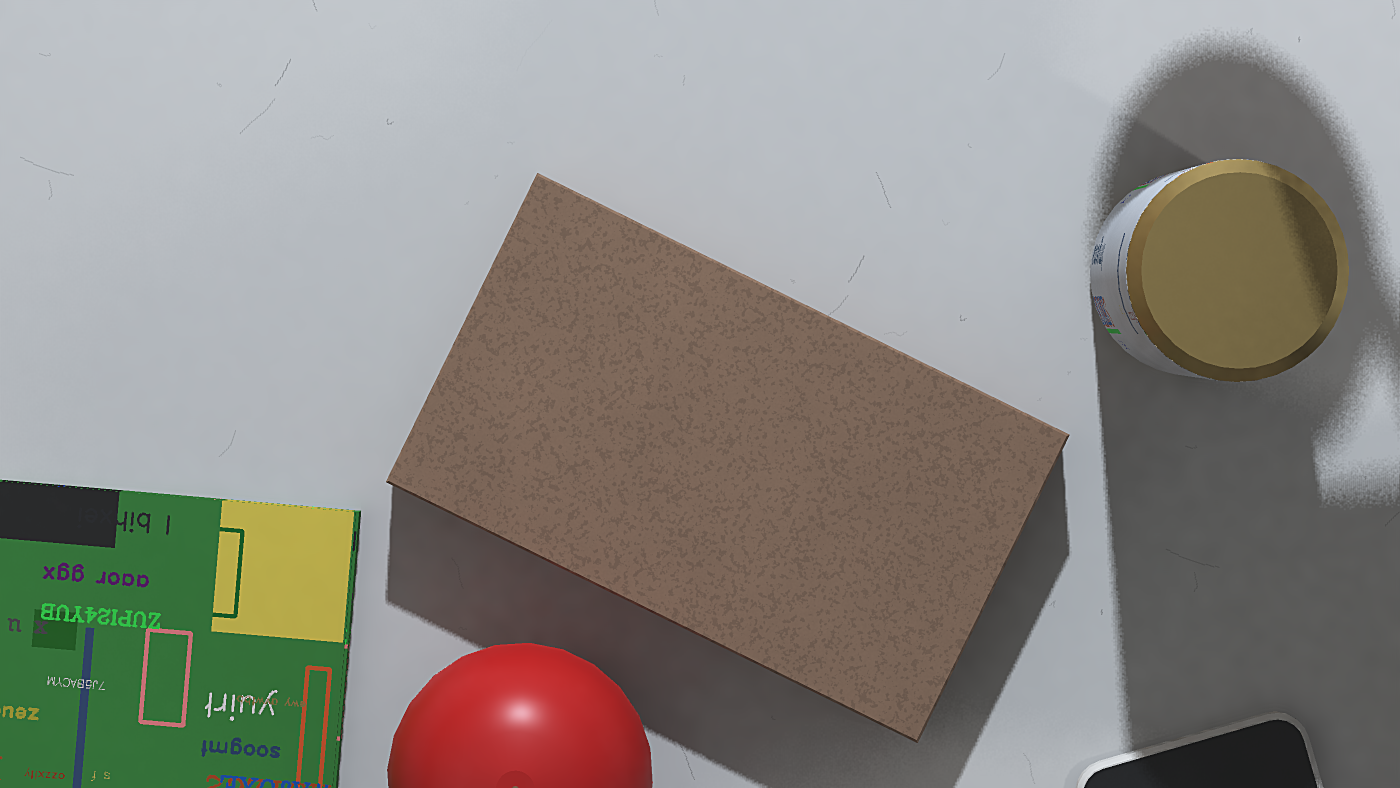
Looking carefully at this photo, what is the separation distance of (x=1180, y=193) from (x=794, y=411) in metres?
0.158

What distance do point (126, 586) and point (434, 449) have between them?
11.3 cm

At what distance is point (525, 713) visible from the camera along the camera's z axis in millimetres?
1292

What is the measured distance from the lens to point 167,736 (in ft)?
4.442

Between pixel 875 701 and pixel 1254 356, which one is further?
pixel 875 701

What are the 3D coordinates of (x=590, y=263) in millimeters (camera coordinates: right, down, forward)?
(-35, -41, 1328)

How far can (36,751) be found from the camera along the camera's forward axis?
1.354 metres

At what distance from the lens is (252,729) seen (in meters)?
1.354

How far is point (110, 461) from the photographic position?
136.2 cm

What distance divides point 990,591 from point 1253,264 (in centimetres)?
15.4

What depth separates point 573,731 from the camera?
1.293m

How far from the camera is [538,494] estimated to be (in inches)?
52.33

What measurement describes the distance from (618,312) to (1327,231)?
0.230 metres

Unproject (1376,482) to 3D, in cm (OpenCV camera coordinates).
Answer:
(22.0, 2.9, 136.3)

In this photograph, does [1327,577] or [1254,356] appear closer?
[1254,356]

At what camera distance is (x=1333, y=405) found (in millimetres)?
1362

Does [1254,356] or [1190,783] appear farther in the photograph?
[1190,783]
